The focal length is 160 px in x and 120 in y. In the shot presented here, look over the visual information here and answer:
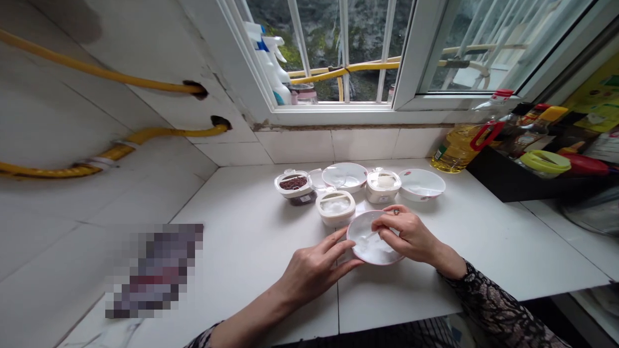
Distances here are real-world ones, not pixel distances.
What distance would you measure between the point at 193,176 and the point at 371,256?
1.756 ft

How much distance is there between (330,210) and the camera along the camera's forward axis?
304 millimetres

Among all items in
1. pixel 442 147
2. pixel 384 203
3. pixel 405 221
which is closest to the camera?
pixel 405 221

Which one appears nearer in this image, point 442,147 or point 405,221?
point 405,221

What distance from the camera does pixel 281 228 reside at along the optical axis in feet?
1.273

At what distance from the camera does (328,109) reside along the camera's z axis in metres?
0.446

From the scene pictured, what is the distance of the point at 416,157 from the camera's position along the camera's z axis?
480 millimetres

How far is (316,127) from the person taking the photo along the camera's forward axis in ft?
1.485

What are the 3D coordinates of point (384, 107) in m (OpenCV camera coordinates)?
(0.207, -0.257, 0.414)

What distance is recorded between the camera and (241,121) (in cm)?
46.5

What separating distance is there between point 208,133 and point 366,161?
427 mm

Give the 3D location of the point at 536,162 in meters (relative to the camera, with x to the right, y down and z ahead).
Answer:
(0.489, -0.038, 0.208)

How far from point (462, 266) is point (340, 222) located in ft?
0.703

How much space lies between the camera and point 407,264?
0.240 meters

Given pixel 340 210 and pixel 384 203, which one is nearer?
pixel 340 210

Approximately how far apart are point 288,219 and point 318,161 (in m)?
0.261

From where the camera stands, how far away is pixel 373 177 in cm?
33.5

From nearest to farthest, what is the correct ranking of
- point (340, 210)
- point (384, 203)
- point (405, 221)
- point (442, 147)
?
point (405, 221)
point (340, 210)
point (384, 203)
point (442, 147)

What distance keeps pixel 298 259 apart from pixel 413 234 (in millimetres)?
173

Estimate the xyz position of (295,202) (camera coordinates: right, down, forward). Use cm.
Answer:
(-3.1, 8.9, 39.8)

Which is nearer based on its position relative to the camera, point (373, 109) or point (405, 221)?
point (405, 221)

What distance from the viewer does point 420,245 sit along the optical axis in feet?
0.582

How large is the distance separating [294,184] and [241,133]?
25.2 centimetres
